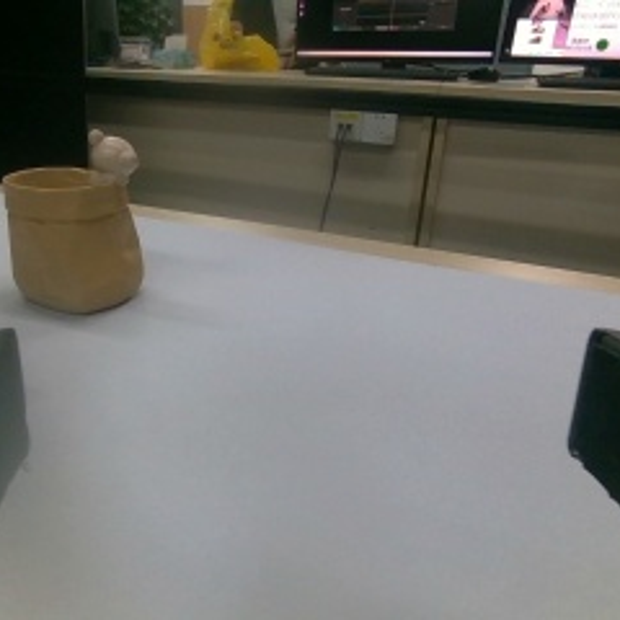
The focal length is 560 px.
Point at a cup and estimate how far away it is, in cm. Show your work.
Position in the image: (73, 241)
Edge pixels: (8, 226), (131, 220)
Span in the image = √((131 − 8)² + (226 − 220)²) = 123 px
Real span ≈ 7.5 cm
Distance = focal length × real span ÷ span in the image = 560 × 7.5 ÷ 123 = 34.1 cm
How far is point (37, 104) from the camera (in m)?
1.392
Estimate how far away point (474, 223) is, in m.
1.469
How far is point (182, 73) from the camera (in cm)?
152.5
